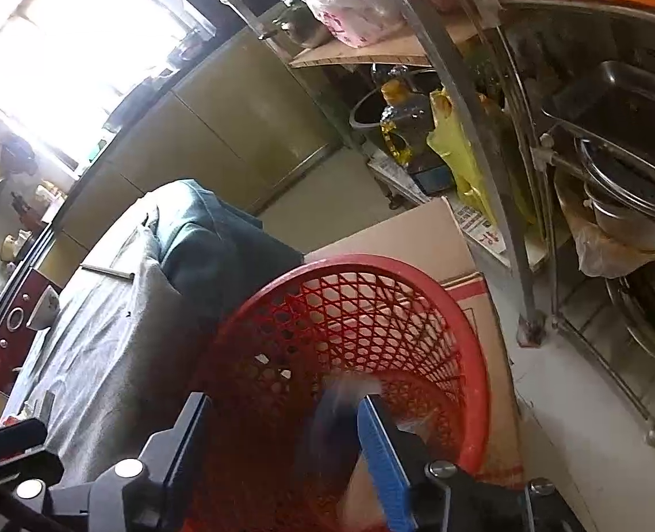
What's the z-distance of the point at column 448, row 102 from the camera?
about 51.0 centimetres

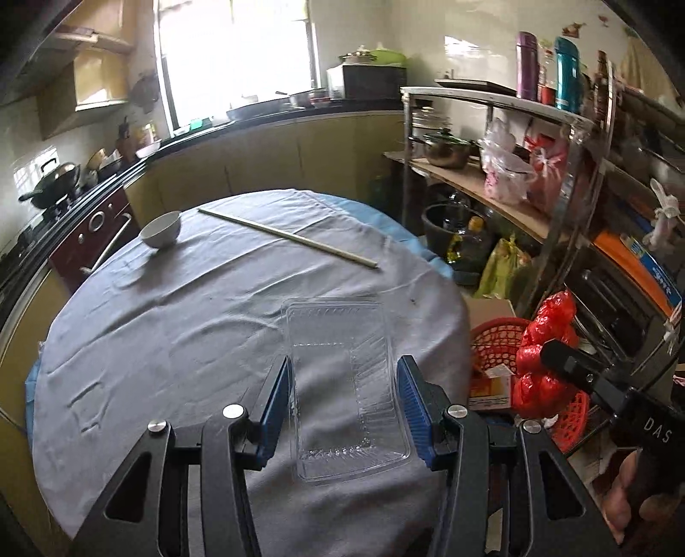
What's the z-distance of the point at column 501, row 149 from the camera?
about 50.2 centimetres

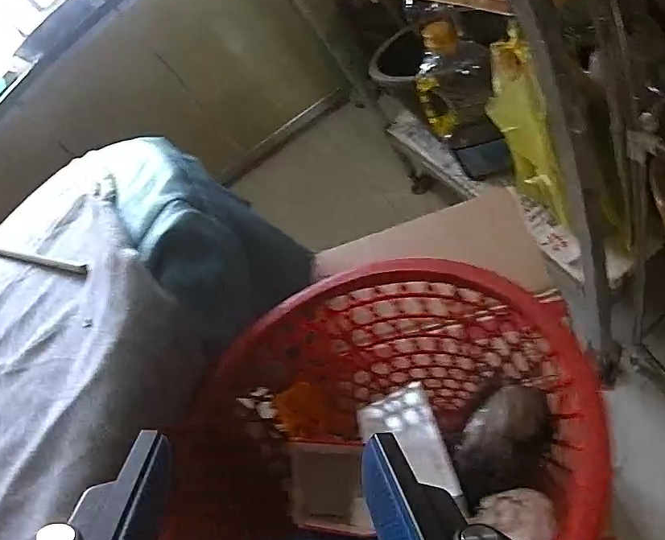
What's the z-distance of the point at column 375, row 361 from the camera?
about 33.1 centimetres

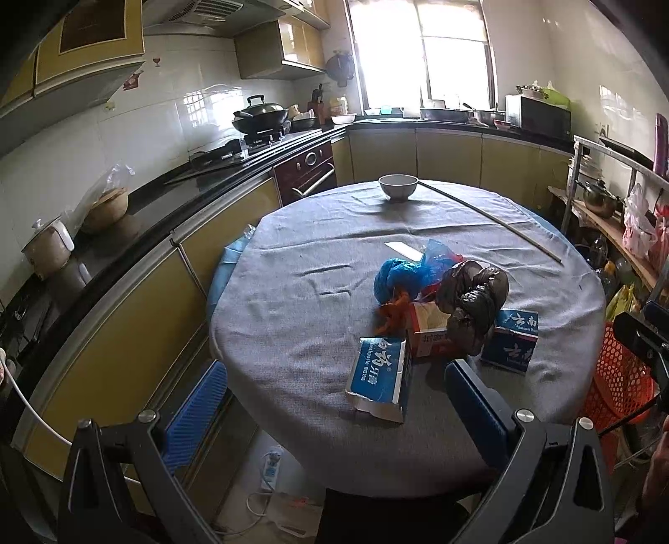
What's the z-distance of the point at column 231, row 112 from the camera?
about 115.6 centimetres

